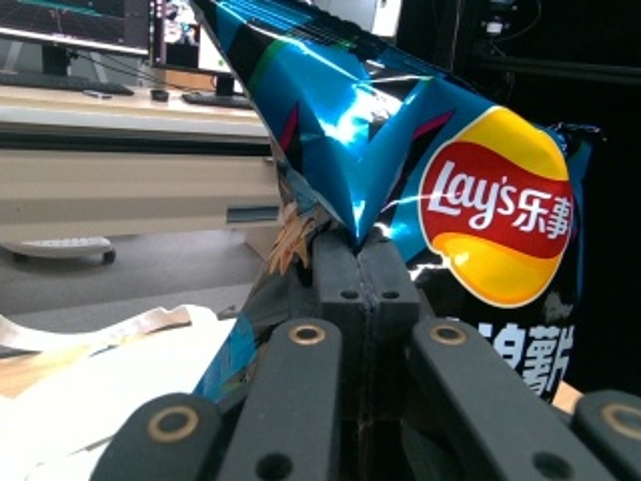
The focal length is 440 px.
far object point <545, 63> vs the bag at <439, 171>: Point <545, 63>.
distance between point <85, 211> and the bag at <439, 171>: 1.40 m.
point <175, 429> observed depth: 0.05 m.
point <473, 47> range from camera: 1.38 m.
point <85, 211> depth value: 1.30 m.
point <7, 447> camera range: 0.27 m.
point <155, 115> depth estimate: 1.24 m.
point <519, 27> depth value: 1.28 m.
